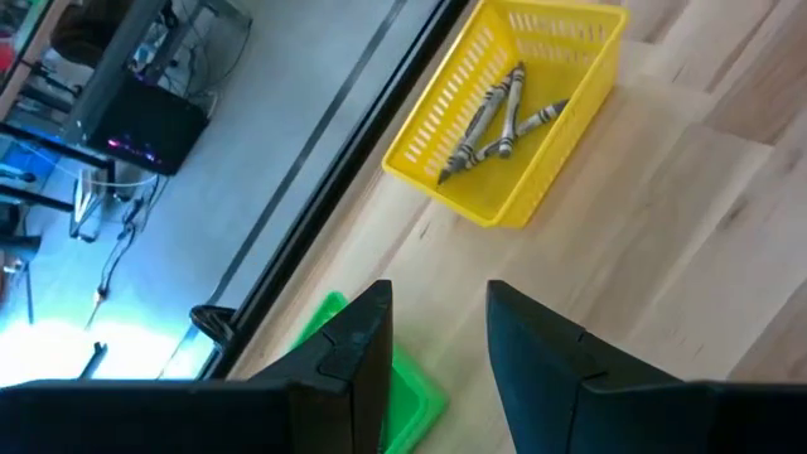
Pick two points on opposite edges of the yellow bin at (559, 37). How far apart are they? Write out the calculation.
Actual size: about 11.4 cm
Edges: (447, 55), (580, 135)
Apparent size = sqrt((580 - 447)^2 + (135 - 55)^2) = 155 px
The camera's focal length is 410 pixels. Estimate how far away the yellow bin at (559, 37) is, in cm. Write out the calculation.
Distance from the camera = focal length * actual size / apparent size = 410 * 11.4 / 155 = 30.2 cm
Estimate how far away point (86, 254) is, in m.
3.14
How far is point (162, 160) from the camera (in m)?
2.58
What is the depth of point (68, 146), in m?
2.81
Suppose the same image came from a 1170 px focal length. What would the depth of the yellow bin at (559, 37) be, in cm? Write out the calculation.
Distance from the camera = focal length * actual size / apparent size = 1170 * 11.4 / 155 = 86.1 cm
